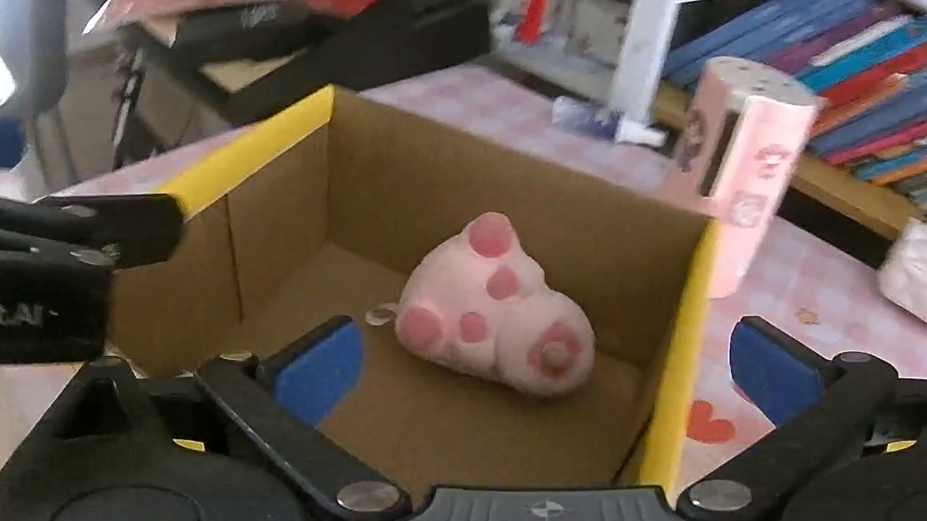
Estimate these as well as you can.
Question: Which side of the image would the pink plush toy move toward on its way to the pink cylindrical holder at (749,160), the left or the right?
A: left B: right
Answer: B

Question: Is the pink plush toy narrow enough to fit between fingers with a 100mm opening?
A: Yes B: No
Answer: A

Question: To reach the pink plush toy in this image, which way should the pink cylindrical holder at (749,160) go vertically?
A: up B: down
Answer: B

